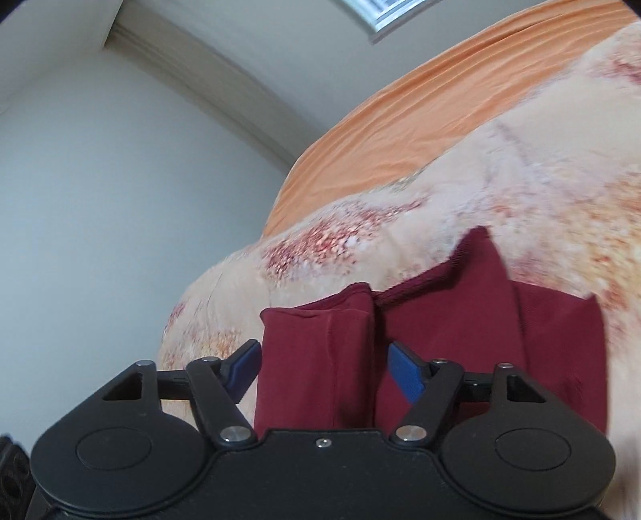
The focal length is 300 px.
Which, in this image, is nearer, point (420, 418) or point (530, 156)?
point (420, 418)

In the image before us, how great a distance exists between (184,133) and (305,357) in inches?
85.68

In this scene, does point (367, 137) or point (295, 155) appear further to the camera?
point (295, 155)

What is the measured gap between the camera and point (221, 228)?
72.21 inches

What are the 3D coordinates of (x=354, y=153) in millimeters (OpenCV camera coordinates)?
(88, -356, 814)

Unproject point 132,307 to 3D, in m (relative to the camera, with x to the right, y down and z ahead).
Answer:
(-0.972, 0.161, 1.289)

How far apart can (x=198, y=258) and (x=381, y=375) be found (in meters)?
1.653

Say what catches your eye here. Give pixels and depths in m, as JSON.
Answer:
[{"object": "red garment", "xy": [317, 360], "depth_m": 0.232}]

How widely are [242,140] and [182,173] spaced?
688 millimetres

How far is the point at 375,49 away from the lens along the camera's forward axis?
1.624 meters

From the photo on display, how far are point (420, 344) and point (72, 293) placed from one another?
61.41 inches

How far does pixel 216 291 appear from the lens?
54.1 cm

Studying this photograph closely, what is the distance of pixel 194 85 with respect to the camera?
6.031 feet

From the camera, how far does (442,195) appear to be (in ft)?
0.939

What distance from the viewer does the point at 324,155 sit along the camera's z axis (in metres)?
0.983

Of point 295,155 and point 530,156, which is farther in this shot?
point 295,155

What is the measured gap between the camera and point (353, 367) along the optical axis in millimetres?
210

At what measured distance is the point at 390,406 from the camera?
19.1 cm
